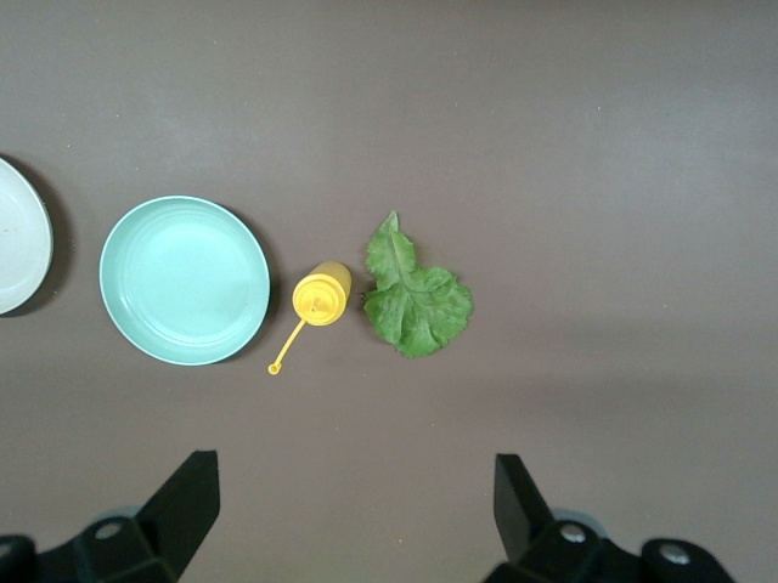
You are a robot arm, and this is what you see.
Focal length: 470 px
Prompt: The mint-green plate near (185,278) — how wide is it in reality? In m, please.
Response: Somewhere near 0.198 m.

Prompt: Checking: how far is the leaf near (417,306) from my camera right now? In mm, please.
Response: Looks like 553 mm.

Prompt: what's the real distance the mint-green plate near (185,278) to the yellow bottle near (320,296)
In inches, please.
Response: My estimate is 9.4 in.

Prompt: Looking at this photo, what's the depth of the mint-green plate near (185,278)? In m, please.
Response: Looks like 0.560 m.

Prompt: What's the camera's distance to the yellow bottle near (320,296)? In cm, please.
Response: Roughly 41.0 cm from the viewpoint.

